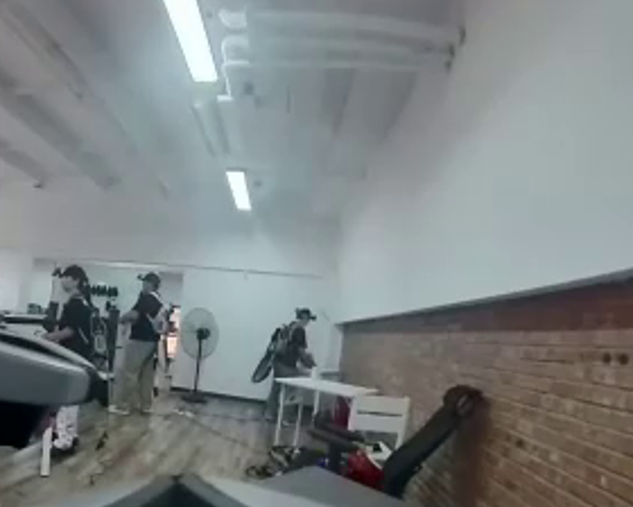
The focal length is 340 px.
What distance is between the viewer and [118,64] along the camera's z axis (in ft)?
8.898

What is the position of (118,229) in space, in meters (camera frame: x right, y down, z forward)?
(-3.371, -0.525, 5.277)

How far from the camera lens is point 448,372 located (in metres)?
2.074

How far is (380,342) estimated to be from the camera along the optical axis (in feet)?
11.487

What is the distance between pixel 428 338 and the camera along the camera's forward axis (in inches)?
96.21

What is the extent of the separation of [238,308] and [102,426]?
3.078m

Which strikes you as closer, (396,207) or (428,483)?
(428,483)

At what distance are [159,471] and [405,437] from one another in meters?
1.909

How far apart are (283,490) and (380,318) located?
8.350ft

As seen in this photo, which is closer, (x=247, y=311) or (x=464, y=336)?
(x=464, y=336)

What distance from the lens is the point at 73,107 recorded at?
10.533ft

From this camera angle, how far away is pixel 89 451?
6.732 feet

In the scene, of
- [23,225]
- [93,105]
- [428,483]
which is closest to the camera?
[428,483]

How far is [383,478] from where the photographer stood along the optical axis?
5.301 ft

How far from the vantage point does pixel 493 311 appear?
173.6 centimetres

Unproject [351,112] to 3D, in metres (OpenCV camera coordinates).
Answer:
(0.357, -1.262, 3.180)

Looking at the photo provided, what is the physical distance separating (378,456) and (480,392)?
3.176ft

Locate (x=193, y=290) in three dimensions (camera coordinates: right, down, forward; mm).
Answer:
(-2040, 606, 5476)

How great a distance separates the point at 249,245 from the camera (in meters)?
5.754

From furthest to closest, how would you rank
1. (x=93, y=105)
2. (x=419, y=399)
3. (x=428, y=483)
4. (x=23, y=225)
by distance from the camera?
(x=23, y=225), (x=93, y=105), (x=419, y=399), (x=428, y=483)

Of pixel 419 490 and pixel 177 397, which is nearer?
pixel 419 490

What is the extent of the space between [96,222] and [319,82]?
14.940 ft

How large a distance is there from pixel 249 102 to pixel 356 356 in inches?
126.33
